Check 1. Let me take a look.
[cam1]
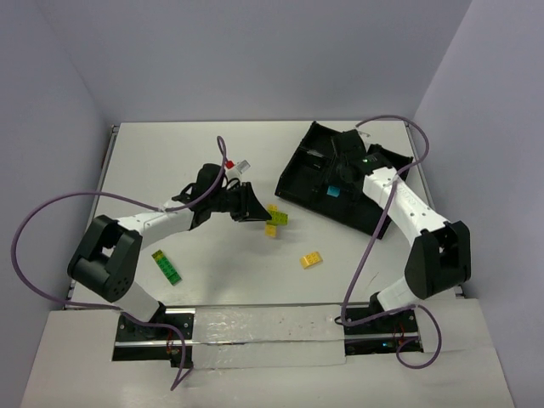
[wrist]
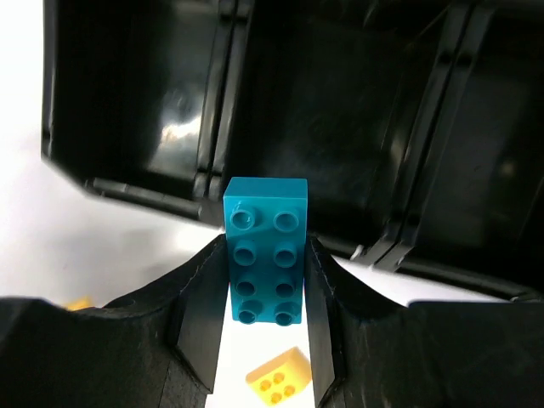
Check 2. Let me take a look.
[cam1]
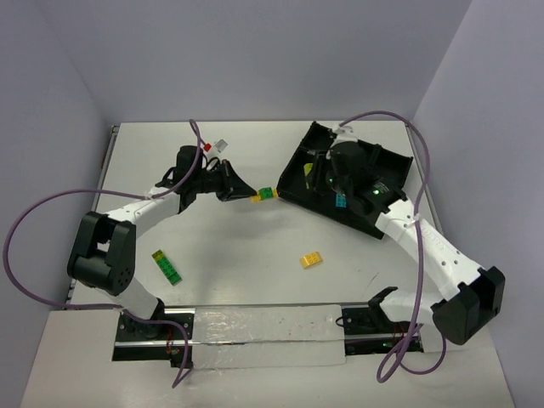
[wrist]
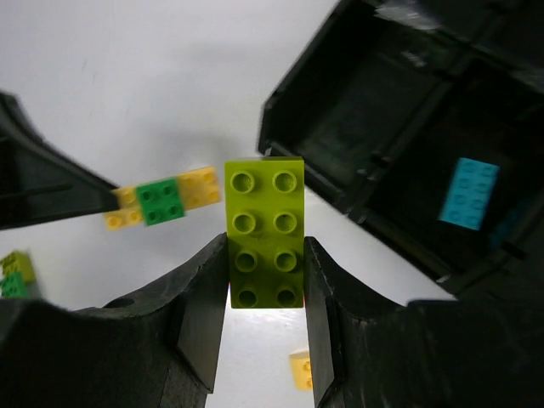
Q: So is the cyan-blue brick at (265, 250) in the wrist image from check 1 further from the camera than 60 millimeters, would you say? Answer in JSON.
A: {"estimate": true}
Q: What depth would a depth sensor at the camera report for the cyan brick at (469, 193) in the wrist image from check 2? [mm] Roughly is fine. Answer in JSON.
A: {"estimate_mm": 315}
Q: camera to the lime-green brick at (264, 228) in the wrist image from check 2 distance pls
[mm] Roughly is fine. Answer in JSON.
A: {"estimate_mm": 133}
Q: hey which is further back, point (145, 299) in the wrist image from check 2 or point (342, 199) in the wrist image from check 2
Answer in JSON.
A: {"estimate": "point (342, 199) in the wrist image from check 2"}
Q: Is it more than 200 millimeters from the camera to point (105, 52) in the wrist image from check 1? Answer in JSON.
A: {"estimate": true}
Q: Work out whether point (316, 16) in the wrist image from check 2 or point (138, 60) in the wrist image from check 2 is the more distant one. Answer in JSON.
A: {"estimate": "point (138, 60) in the wrist image from check 2"}
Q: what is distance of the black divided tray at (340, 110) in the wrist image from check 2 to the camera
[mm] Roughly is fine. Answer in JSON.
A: {"estimate_mm": 374}
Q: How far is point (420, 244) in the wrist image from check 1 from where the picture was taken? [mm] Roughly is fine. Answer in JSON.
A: {"estimate_mm": 270}
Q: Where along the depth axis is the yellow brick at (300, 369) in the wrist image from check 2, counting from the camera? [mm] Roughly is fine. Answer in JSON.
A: {"estimate_mm": 346}
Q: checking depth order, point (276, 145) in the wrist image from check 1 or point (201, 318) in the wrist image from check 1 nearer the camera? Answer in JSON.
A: {"estimate": "point (201, 318) in the wrist image from check 1"}
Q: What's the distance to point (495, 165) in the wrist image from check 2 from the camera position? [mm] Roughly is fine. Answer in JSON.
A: {"estimate_mm": 327}
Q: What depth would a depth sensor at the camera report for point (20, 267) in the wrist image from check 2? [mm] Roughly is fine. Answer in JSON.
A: {"estimate_mm": 471}
